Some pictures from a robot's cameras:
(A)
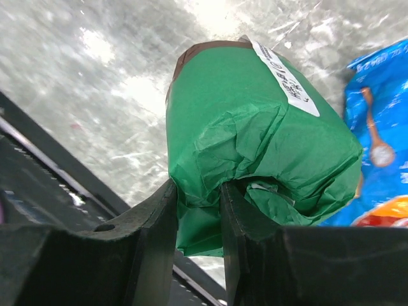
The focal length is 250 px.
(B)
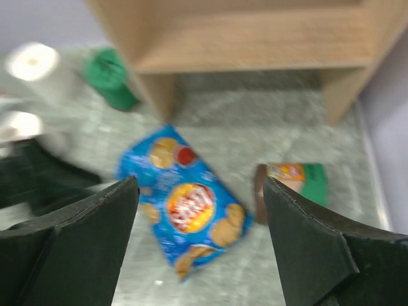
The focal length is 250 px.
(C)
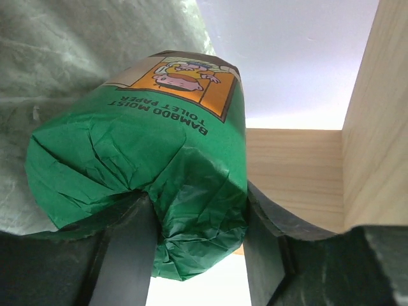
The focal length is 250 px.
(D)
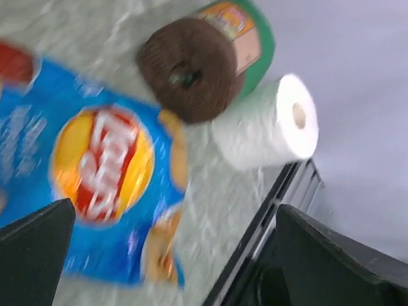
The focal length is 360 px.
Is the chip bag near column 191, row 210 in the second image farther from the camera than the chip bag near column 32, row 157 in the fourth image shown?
yep
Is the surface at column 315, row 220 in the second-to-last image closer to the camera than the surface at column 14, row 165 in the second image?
nope
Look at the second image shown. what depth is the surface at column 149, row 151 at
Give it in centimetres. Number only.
54.8
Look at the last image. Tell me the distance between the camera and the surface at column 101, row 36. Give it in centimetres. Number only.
37.2
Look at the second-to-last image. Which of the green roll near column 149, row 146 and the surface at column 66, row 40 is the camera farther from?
surface at column 66, row 40
